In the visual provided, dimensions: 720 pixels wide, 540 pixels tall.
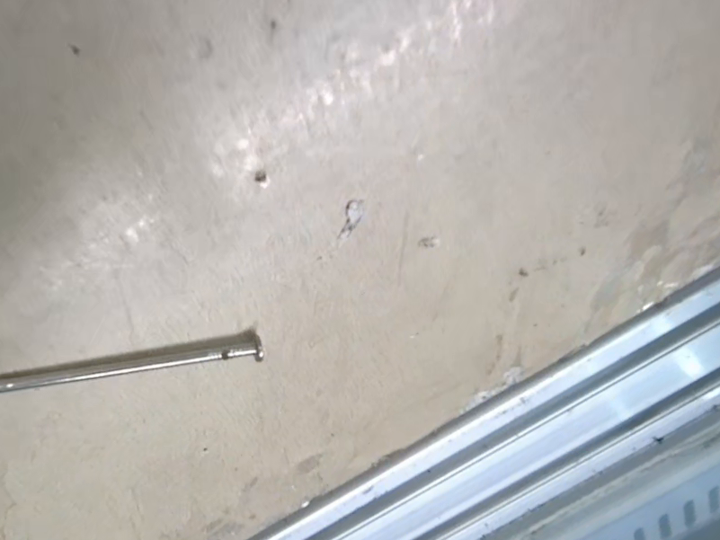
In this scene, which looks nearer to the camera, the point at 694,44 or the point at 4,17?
the point at 4,17

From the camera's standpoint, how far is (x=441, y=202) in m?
0.16

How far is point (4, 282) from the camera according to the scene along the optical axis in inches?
4.88

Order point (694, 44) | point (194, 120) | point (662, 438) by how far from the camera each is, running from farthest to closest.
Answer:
point (662, 438) → point (694, 44) → point (194, 120)

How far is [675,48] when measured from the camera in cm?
16.6

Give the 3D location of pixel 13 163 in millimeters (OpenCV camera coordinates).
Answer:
(-71, -20, 115)

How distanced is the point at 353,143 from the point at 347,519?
12.2cm

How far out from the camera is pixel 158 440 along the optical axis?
15.9 cm

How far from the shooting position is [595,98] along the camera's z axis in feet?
0.54

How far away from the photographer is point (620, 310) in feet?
0.67

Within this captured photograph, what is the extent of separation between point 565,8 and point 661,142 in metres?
0.05

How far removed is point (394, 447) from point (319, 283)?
6.7 cm

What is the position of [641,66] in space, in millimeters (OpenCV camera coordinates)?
(66, -45, 165)

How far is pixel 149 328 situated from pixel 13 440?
0.153 feet

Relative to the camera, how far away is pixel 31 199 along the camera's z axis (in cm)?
11.9

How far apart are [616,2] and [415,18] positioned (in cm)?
4.9

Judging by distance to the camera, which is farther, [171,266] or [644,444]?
[644,444]

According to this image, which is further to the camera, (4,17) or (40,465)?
(40,465)

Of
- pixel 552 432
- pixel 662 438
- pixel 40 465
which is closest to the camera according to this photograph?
pixel 40 465

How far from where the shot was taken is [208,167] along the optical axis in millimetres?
132

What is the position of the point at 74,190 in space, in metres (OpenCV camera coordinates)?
(-0.061, -0.016, 0.122)

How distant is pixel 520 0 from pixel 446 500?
0.491 feet

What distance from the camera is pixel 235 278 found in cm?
14.6
